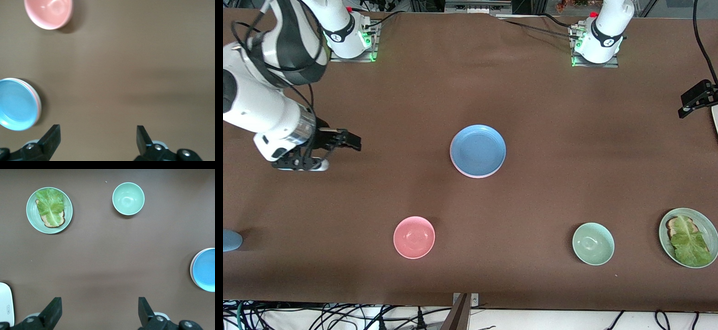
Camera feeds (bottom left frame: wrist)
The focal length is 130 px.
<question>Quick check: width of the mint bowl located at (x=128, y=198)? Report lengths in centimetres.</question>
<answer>13.5</answer>
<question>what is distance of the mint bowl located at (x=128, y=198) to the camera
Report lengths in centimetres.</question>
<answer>57.1</answer>
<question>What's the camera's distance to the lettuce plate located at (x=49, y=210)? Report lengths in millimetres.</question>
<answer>560</answer>
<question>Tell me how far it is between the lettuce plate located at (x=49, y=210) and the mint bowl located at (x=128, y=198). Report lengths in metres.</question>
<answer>0.348</answer>
